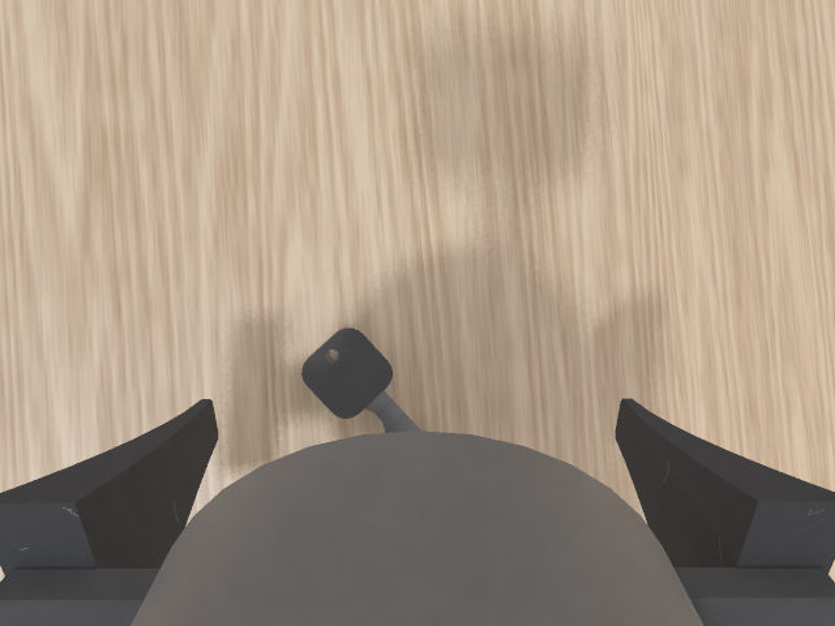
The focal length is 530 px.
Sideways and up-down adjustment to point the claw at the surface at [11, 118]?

Left 110 mm, then up 64 mm.

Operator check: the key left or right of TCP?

Left.

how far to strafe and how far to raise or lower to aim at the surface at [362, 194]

Left 16 mm, then up 42 mm.

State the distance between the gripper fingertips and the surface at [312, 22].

Around 121 mm.

